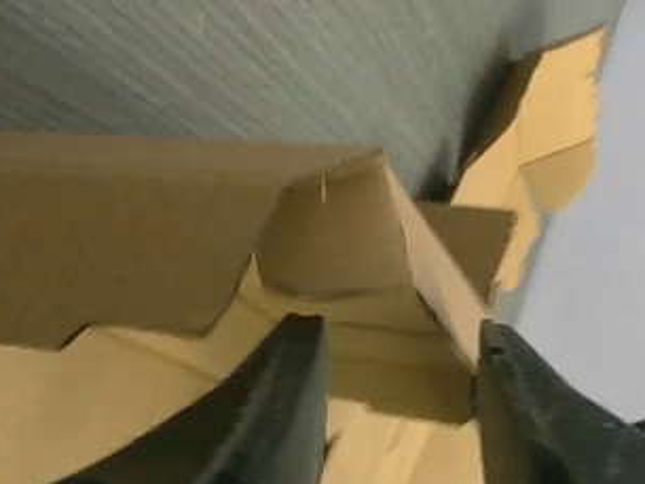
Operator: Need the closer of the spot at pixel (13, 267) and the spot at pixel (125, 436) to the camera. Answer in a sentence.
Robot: Depth-wise, of the spot at pixel (13, 267) and the spot at pixel (125, 436), the nearer is the spot at pixel (13, 267).
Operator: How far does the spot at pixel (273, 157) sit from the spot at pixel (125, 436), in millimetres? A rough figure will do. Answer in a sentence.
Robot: The real-world distance between the spot at pixel (125, 436) and the spot at pixel (273, 157) is approximately 140mm.
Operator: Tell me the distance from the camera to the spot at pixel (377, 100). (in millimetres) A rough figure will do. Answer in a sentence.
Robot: Measured from the camera, the spot at pixel (377, 100) is 331mm away.
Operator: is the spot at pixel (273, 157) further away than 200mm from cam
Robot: No
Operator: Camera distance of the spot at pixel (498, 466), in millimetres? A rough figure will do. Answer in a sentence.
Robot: From where the picture was taken, the spot at pixel (498, 466) is about 124mm away.
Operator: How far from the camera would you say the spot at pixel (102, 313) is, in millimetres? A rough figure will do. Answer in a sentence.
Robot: The spot at pixel (102, 313) appears at a camera distance of 109mm.
